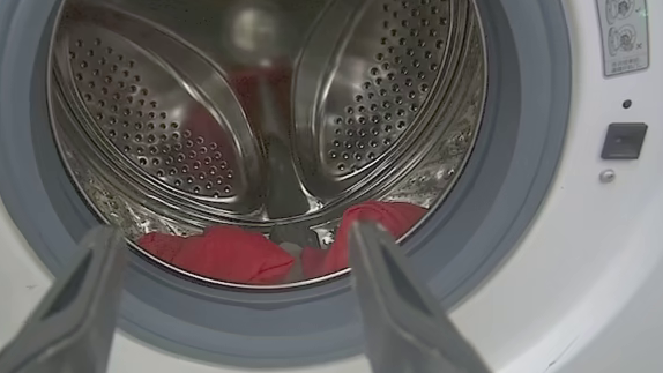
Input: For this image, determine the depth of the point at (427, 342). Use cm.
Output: ~7.5 cm
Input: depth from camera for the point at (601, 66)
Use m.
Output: ~0.345 m
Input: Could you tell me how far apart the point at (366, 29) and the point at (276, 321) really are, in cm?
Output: ~44.5 cm
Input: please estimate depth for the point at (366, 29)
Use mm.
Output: ~739 mm
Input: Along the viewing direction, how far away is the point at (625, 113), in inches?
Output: ~14.2 in
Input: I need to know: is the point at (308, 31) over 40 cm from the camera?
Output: Yes
